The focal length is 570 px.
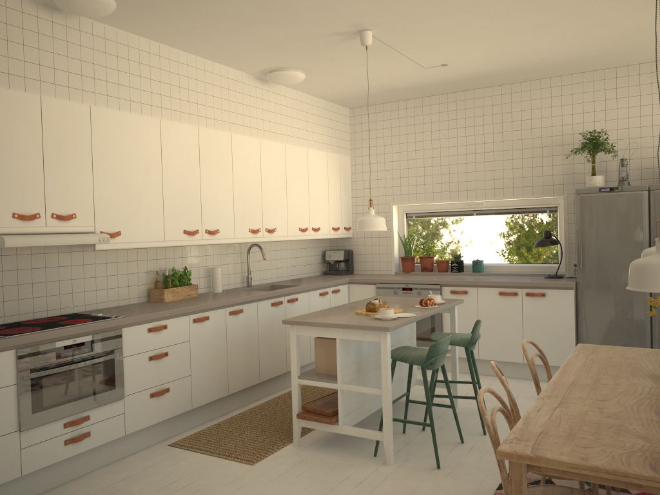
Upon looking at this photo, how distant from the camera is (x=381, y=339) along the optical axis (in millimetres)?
3504

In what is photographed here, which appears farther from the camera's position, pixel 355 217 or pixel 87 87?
pixel 355 217

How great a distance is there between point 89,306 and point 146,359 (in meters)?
0.65

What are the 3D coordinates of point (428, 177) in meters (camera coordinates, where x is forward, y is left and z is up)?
(6.32, -1.09, 0.73)

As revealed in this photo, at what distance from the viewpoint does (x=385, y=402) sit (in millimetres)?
3507

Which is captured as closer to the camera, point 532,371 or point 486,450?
point 532,371

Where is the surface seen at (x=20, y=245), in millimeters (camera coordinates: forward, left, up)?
(3194, 1731, -14)

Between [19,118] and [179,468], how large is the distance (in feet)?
7.61

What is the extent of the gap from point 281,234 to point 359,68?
171 cm

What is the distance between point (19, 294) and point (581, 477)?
134 inches

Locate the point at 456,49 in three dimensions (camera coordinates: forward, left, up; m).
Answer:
(4.65, -1.03, 1.58)

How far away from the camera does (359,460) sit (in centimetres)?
360

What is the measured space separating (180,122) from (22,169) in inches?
54.0

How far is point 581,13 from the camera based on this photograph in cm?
394

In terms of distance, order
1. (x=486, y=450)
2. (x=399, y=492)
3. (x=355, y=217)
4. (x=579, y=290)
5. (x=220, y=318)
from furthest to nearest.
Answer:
(x=355, y=217)
(x=579, y=290)
(x=220, y=318)
(x=486, y=450)
(x=399, y=492)

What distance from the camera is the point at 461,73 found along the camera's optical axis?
5401mm

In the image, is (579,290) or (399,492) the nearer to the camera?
(399,492)

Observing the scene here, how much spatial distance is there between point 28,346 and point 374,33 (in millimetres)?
3095

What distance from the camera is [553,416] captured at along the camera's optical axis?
207 cm

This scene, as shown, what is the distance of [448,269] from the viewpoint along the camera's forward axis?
20.7ft

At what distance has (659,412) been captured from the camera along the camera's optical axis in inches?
81.8

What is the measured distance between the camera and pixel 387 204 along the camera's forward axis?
21.6 feet

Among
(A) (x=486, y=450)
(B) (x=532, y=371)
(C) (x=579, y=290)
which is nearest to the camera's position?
(B) (x=532, y=371)
